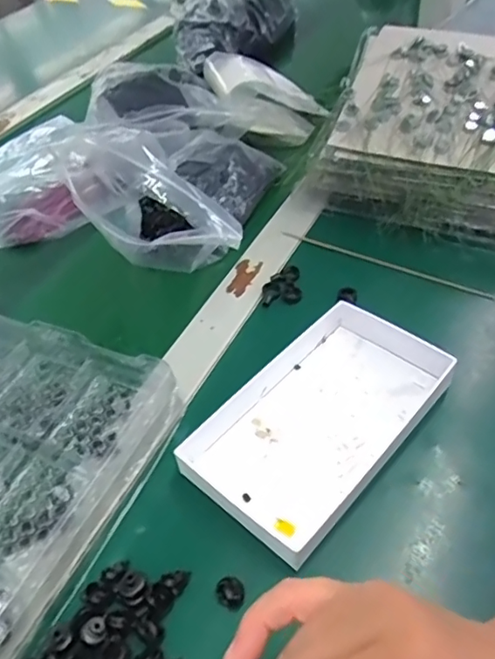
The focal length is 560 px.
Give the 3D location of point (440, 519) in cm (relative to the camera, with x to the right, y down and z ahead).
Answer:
(11.5, 11.4, 32.9)

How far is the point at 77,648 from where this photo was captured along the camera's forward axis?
0.288 metres

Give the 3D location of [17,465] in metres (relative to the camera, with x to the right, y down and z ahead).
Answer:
(-0.145, 0.086, 0.354)

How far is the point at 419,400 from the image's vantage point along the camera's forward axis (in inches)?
15.02

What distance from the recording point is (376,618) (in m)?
0.185

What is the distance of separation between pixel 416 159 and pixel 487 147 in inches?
2.28

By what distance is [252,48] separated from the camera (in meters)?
0.849

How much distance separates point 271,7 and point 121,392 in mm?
746

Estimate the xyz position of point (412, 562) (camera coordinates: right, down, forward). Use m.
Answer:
(0.093, 0.132, 0.312)

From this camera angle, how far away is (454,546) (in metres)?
0.319

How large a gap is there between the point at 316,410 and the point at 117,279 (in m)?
0.287

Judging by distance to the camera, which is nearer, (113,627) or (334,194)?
(113,627)

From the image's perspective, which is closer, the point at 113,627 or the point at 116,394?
the point at 113,627

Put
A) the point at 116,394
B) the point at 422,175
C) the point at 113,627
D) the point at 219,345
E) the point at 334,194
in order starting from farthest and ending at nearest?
1. the point at 334,194
2. the point at 422,175
3. the point at 219,345
4. the point at 116,394
5. the point at 113,627

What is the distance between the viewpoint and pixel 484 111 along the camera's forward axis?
1.655ft

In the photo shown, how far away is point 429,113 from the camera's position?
50.1 centimetres

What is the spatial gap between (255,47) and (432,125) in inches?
18.18

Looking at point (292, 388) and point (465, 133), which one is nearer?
point (292, 388)

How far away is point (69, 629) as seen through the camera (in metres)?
0.295

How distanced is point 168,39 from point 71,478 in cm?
74.7

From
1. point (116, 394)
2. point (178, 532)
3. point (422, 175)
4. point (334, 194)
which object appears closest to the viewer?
point (178, 532)

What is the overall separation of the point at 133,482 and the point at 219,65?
0.529 meters

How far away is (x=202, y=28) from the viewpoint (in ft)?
2.704
